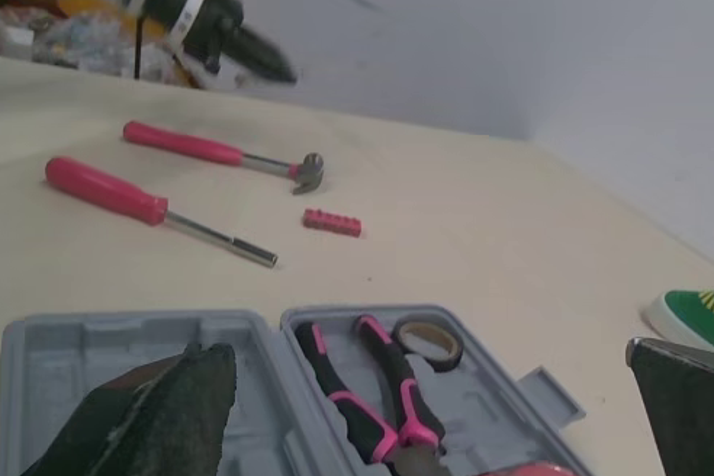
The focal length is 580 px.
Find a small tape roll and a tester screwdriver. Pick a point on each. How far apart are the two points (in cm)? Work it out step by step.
Small tape roll: at (414, 333), depth ≈ 35.8 cm
Tester screwdriver: at (68, 174), depth ≈ 38.9 cm
Offset across the image ≈ 25.8 cm
Depth offset = 38.9 − 35.8 = 3.1 cm
Total distance = √(offset across the image² + depth offset²) = √(25.8² + 3.1²) = 26.0 cm
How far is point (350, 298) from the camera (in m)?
0.390
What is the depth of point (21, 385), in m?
0.229
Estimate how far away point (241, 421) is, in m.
0.256
